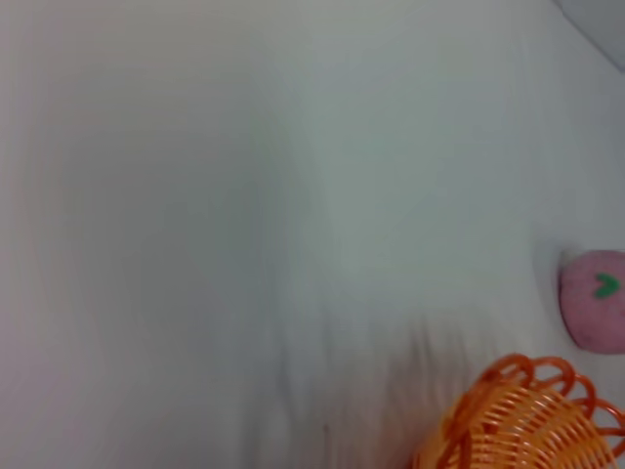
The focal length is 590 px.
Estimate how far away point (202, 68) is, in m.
0.194
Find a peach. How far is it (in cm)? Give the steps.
Location: (597, 311)
Opposite edges: (590, 250), (590, 351)
Span in pixels = 351 − 250 = 101 px
True span ≈ 5.7 cm
Distance from the camera = focal length × true span / span in pixels = 590 × 5.7 / 101 = 33.3 cm
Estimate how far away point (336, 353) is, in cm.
20.3
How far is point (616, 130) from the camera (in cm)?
54.7
